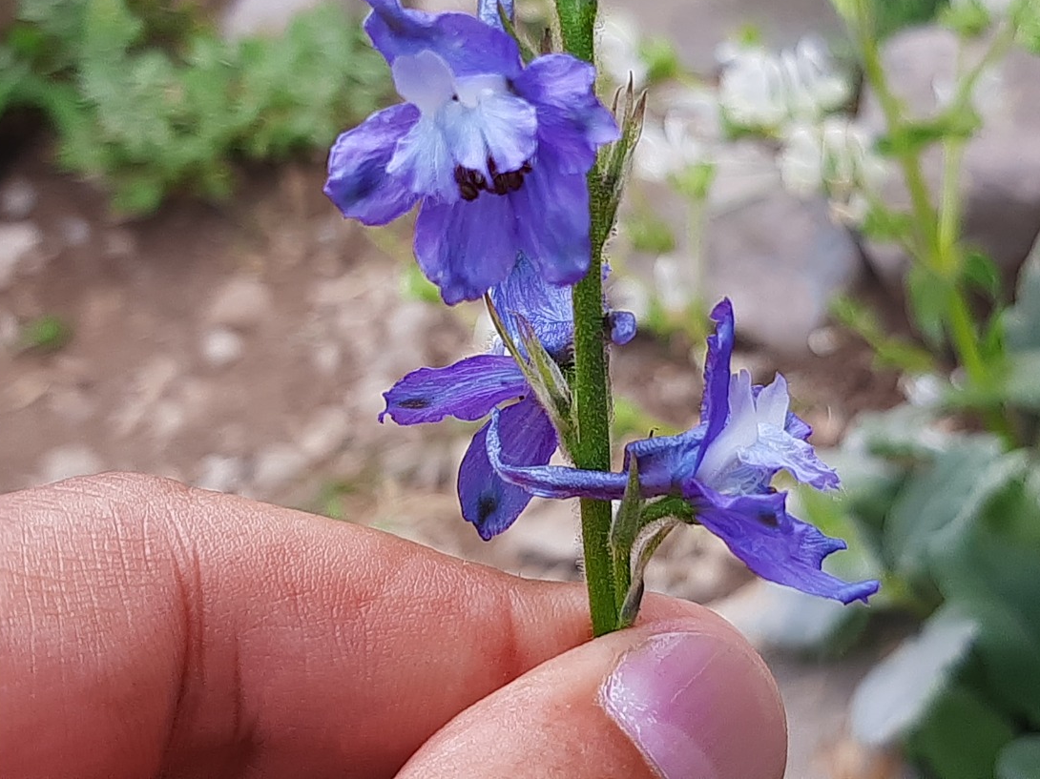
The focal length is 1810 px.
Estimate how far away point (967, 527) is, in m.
0.345
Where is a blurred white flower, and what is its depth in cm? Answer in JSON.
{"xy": [779, 85], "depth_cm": 36.7}
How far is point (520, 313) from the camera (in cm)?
22.2
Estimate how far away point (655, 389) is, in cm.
50.5
